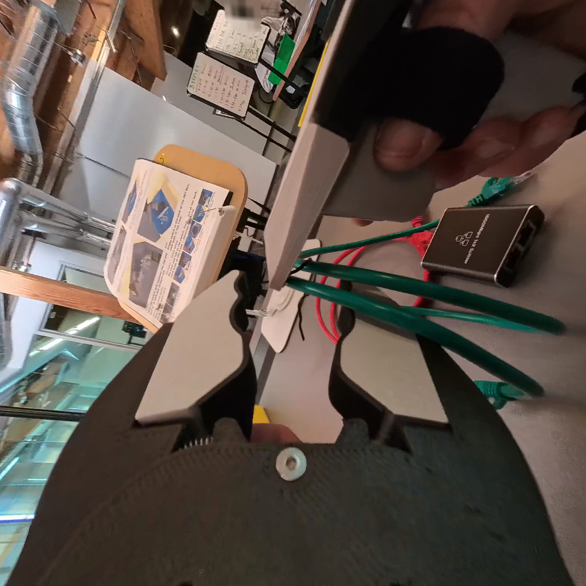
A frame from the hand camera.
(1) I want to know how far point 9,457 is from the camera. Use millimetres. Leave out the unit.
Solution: 4207
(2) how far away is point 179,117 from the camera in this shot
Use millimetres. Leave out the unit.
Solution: 4007
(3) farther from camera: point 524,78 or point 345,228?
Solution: point 345,228
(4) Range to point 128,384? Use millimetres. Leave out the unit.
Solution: 68
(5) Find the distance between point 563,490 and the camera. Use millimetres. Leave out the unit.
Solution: 121
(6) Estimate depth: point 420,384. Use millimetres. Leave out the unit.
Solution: 68
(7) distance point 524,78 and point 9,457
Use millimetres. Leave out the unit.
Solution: 7057
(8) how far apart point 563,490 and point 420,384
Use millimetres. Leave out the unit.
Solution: 132
